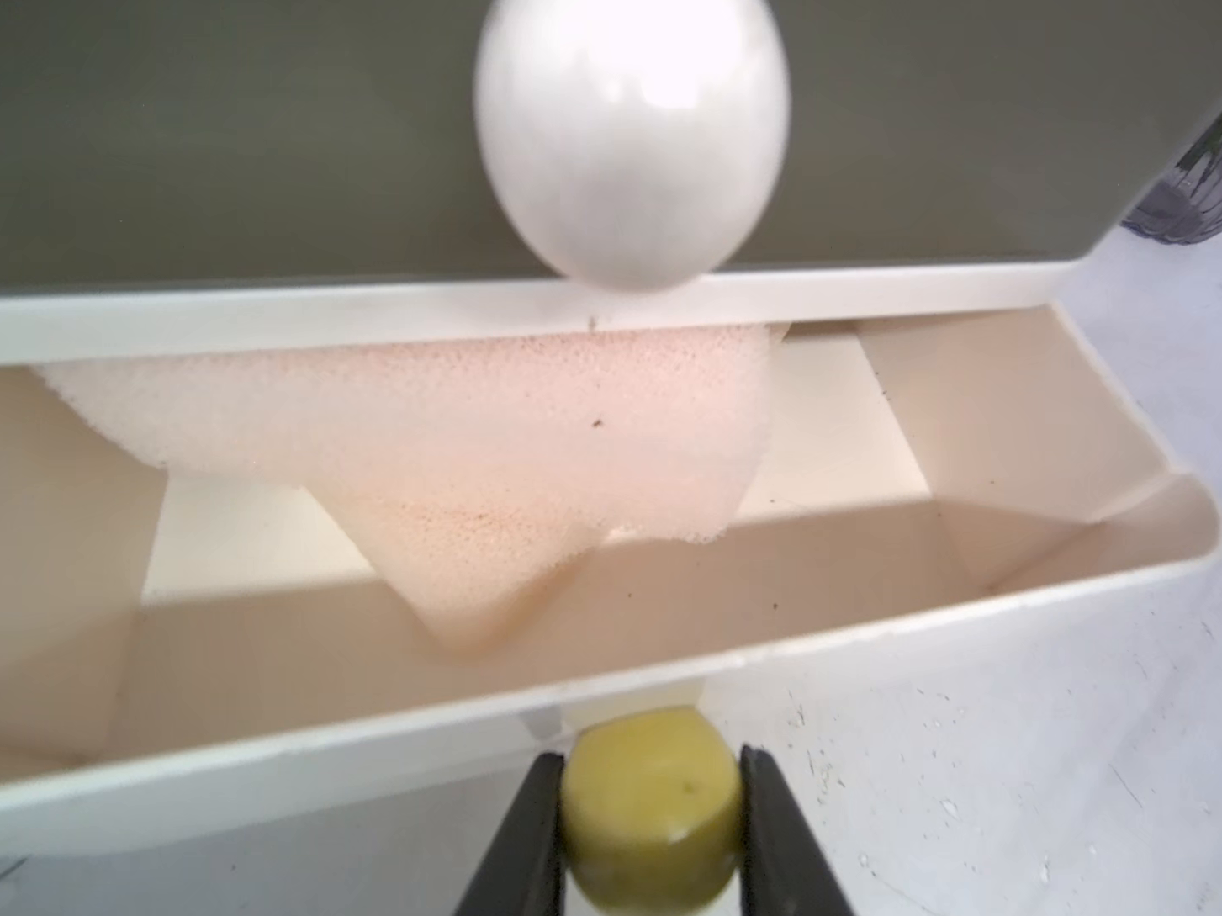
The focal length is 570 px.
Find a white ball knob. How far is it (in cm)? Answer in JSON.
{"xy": [631, 62], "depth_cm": 4.3}
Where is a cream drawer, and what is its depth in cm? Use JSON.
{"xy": [166, 585], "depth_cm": 13.3}
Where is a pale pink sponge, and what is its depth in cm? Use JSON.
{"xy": [479, 455], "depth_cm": 9.5}
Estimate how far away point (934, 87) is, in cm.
7.2
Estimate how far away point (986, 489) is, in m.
0.148
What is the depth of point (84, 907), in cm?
15.1
